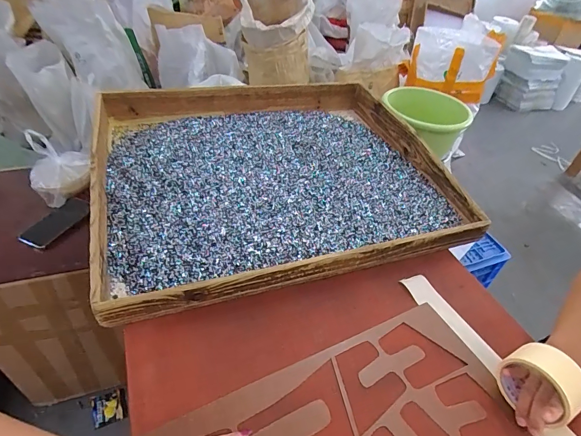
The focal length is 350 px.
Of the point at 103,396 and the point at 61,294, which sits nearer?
the point at 61,294

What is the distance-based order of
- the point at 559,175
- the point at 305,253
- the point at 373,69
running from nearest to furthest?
the point at 305,253 → the point at 373,69 → the point at 559,175

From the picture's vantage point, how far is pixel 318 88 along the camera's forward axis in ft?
3.434

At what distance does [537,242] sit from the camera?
1716mm

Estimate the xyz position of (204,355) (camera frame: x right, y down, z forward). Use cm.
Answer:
(-11.8, 19.0, 49.5)

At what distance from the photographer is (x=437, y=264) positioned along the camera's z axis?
659 mm

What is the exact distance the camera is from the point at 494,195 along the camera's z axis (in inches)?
79.99

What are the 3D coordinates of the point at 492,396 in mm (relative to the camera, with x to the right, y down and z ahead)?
(283, 249, 489)

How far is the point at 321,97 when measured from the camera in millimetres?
1058

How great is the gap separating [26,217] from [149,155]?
0.390 meters

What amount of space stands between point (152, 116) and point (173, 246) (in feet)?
1.505

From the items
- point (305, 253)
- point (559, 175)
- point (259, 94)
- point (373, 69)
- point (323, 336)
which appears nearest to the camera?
point (323, 336)

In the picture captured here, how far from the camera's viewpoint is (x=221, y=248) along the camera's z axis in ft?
2.021

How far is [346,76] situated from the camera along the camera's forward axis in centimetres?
181.1

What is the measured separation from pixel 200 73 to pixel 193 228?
1510 millimetres

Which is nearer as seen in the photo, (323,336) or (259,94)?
(323,336)

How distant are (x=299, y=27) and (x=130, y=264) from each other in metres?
1.426

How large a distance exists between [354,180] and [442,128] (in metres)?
0.511

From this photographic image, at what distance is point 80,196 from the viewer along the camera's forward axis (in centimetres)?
90.9

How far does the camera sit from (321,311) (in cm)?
57.4

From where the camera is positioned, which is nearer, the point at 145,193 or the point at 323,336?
the point at 323,336

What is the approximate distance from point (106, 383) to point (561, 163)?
2798mm

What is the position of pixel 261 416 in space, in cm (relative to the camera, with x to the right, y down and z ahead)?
(-3.7, 25.1, 45.0)
